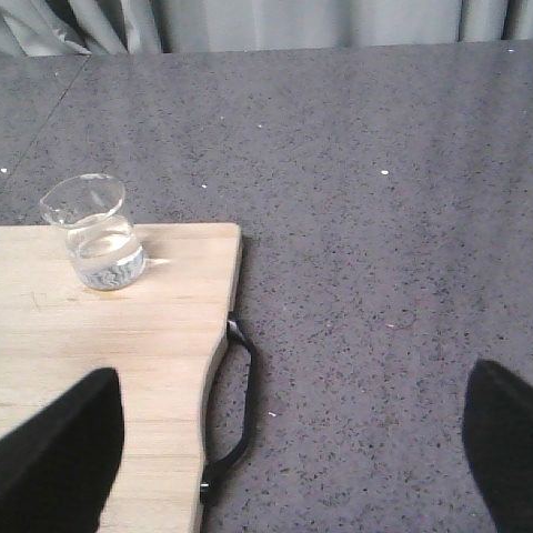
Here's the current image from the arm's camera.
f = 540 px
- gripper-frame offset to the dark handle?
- Go 4.2 cm to the left, 12.4 cm down and 11.6 cm forward.
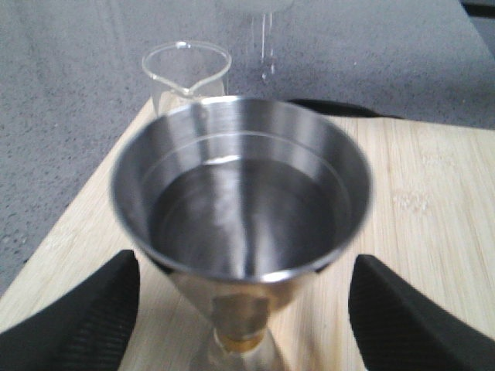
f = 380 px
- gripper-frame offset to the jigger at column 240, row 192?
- Go 0.2 cm to the left, 2.5 cm up and 0.8 cm forward.
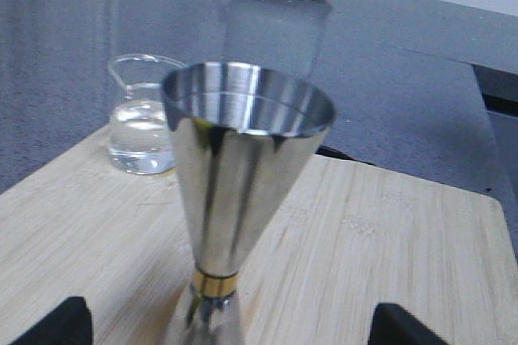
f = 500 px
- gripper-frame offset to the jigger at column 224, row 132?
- Go 0.2 cm to the left, 4.5 cm up and 1.3 cm forward.
